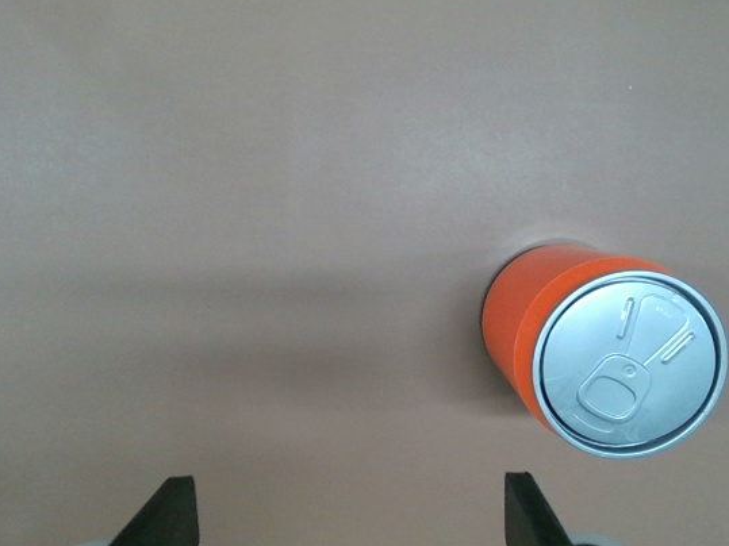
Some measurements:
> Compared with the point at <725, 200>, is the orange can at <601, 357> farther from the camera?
Nope.
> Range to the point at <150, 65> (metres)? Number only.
0.620
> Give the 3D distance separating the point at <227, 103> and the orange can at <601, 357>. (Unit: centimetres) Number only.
48.6
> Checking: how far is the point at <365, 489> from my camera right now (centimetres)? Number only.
67.1
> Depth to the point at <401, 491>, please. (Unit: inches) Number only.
26.3
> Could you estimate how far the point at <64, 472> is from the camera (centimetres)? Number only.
69.4
